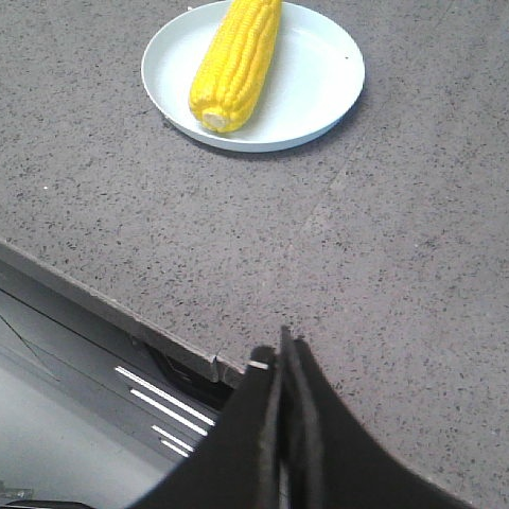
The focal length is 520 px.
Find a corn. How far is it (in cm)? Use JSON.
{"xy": [235, 66], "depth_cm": 39.3}
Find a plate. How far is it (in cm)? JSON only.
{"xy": [314, 89], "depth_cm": 44.9}
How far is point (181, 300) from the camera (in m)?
0.335
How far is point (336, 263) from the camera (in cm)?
35.5
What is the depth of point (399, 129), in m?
0.430
